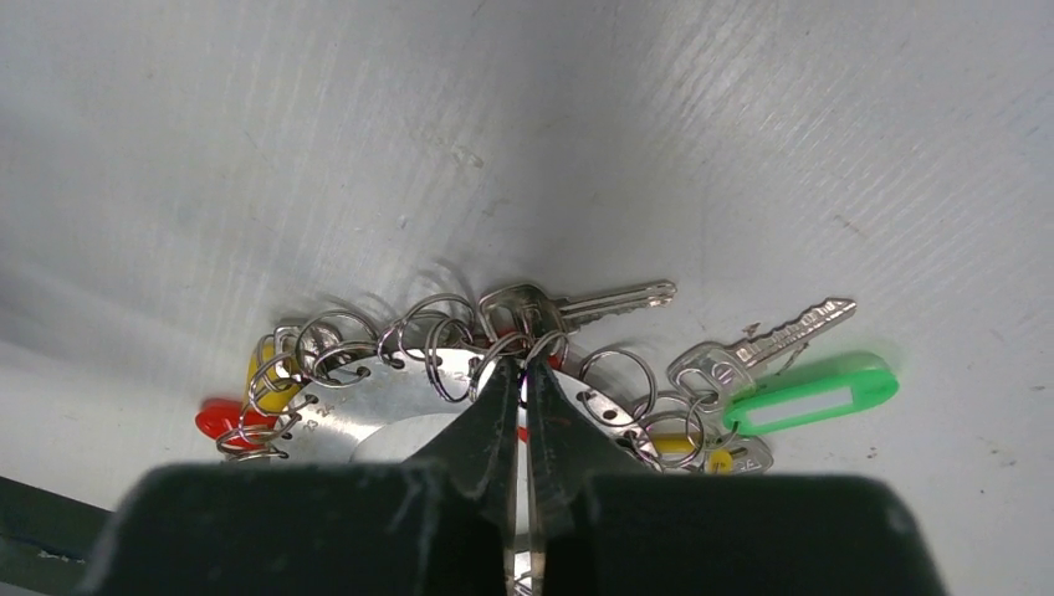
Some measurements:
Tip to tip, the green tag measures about 47 millimeters.
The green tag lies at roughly 153 millimeters from the camera.
